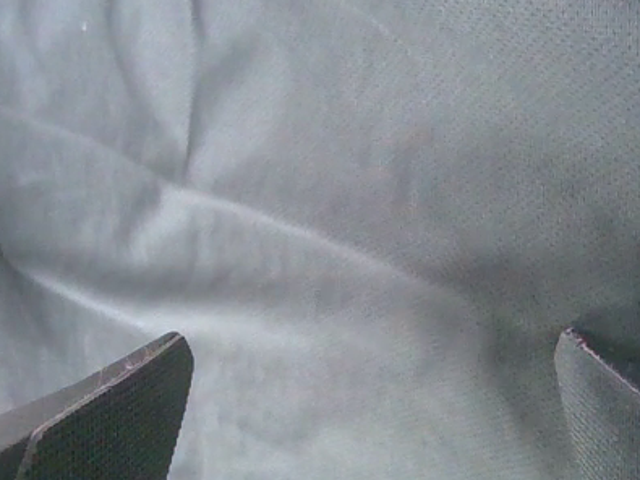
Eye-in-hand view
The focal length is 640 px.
The additional distance from the camera to the spot at column 94, row 124, beyond the spot at column 287, row 430, is 4 cm.
Along the camera's viewing axis, the spot at column 109, row 305 is 31 cm out.
Along the camera's viewing axis, the spot at column 332, row 232 is 19 cm out.
From the spot at column 287, row 430 to the spot at column 94, row 124 it is 15 cm.
The distance between the lens and the spot at column 635, row 289 is 13 cm.
